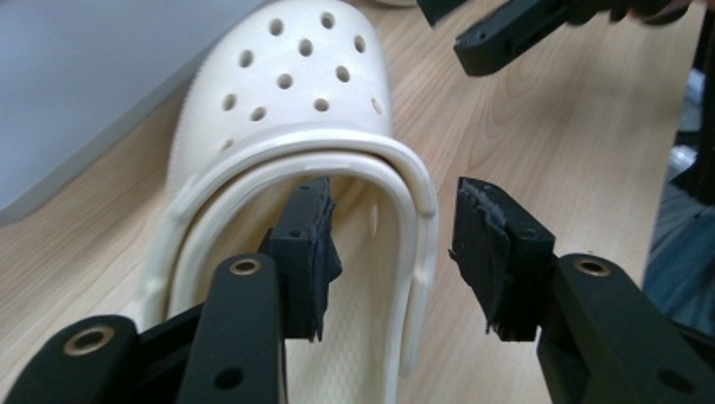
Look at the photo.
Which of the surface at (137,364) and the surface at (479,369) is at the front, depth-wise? The surface at (137,364), it seems.
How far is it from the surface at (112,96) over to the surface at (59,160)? About 0.044 meters.
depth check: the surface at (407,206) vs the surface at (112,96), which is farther The surface at (112,96) is further.
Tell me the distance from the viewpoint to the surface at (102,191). Maybe 0.185 meters.
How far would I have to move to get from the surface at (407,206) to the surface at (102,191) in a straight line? They're about 0.158 meters apart.
